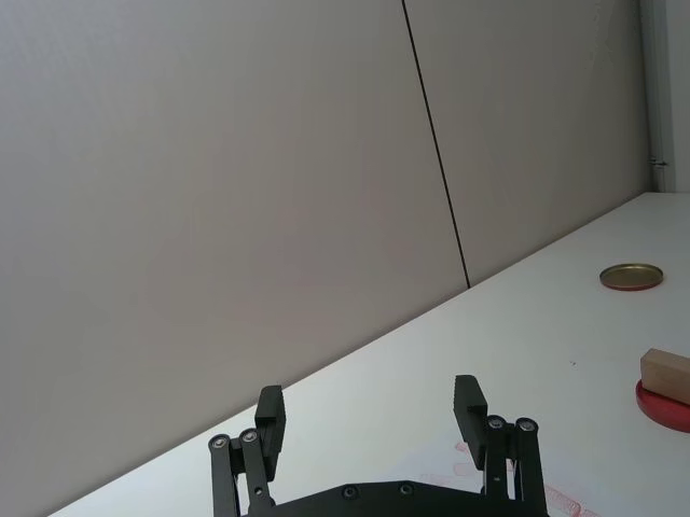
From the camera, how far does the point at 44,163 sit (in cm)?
37.4

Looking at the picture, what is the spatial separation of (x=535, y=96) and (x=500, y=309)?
32.6 centimetres

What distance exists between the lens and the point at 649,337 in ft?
1.333

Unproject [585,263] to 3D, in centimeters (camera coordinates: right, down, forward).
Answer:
(32.7, 1.5, 57.8)

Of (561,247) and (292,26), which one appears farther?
(561,247)

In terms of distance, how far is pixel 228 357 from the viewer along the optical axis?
1.534 feet

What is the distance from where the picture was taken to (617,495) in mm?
271

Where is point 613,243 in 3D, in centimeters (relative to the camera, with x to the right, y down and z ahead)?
(38.8, -1.2, 61.2)

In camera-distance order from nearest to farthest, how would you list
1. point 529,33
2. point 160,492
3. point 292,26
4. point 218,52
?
point 160,492 → point 218,52 → point 292,26 → point 529,33

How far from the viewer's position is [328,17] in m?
0.472

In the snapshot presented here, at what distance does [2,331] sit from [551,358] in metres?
0.512

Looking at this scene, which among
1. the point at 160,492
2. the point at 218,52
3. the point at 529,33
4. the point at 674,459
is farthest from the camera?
the point at 529,33

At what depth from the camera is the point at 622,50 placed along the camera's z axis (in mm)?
690

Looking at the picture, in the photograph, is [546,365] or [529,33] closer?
[546,365]

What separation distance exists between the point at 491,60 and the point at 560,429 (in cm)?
47.1

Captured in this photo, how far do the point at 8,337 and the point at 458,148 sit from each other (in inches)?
21.25

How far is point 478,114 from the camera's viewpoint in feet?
1.897

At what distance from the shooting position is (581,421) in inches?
13.16

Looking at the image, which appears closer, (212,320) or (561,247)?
(212,320)

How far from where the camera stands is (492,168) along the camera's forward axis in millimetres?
600

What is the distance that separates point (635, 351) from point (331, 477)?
0.301 metres

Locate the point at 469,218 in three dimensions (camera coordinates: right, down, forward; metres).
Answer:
(0.171, -0.047, 0.594)

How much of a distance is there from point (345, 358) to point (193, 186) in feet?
0.866
